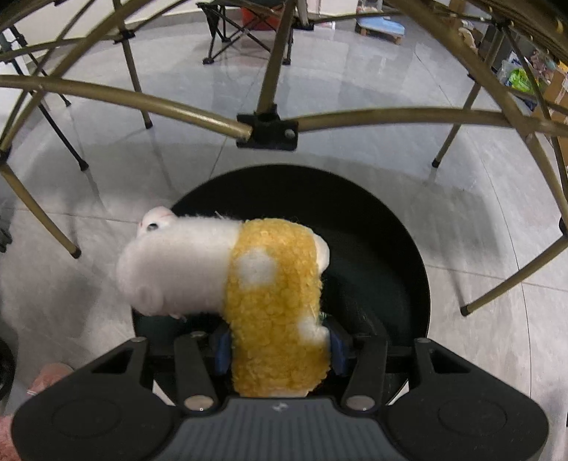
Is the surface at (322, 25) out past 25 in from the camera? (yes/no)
yes
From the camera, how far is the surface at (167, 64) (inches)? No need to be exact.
~38 in
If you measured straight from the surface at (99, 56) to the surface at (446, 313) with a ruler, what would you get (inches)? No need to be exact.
~81 in
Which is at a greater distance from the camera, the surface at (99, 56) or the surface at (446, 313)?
the surface at (99, 56)
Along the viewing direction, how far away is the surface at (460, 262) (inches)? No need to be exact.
~21 in
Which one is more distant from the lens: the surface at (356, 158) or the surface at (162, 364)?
the surface at (356, 158)
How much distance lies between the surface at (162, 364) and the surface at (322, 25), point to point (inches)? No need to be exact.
~72 in
